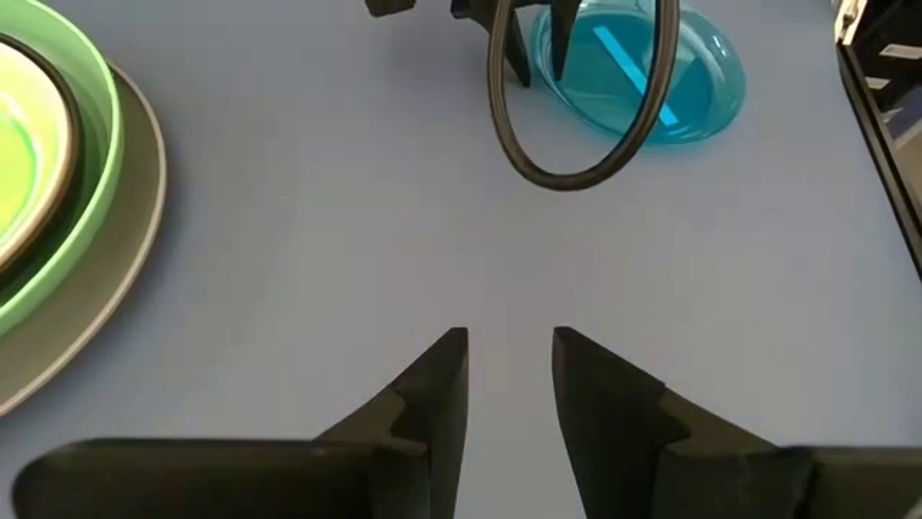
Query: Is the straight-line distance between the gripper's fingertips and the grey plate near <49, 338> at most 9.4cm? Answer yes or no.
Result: No.
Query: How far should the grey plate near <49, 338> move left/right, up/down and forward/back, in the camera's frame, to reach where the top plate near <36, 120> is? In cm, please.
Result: 3.8 left; 10.6 up; 3.5 forward
